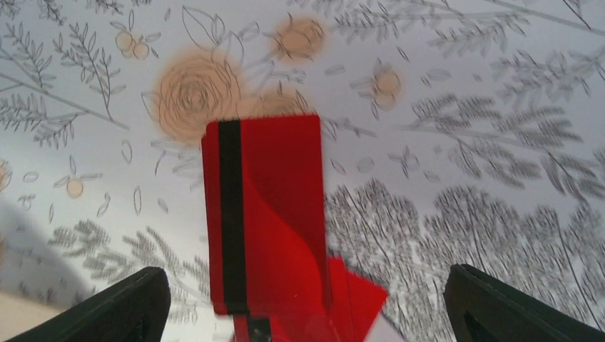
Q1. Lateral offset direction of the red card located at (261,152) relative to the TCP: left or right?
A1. left

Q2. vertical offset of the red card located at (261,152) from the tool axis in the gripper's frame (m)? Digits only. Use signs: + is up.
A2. +0.020

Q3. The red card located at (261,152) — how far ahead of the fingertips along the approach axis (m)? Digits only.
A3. 0.059

